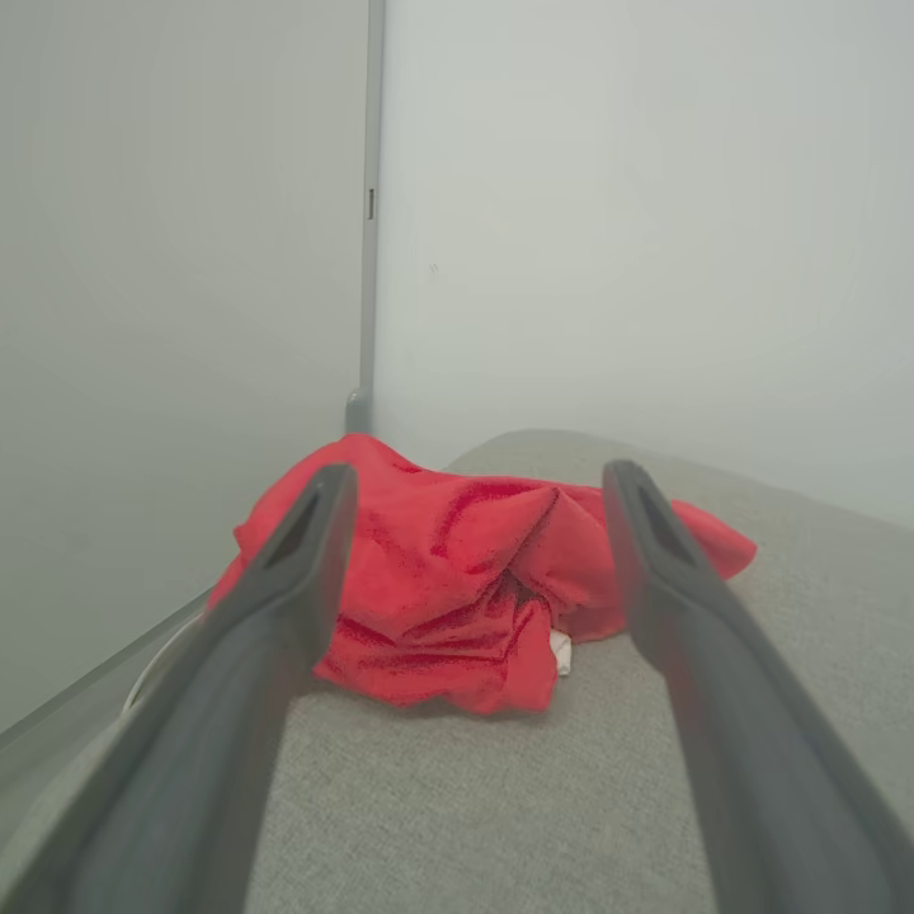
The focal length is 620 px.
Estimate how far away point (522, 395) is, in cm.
81.4
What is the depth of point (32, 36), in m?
0.43
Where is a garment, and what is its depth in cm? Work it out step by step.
Pixel: (477, 573)
Edge pixels: (396, 705), (449, 473)
Apparent span = sqrt((449 - 396)^2 + (705 - 473)^2) = 238 px
Actual span ≈ 10.6 cm
Distance from the camera = focal length * actual span / apparent span = 620 * 10.6 / 238 = 27.6 cm
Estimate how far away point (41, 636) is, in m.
0.58
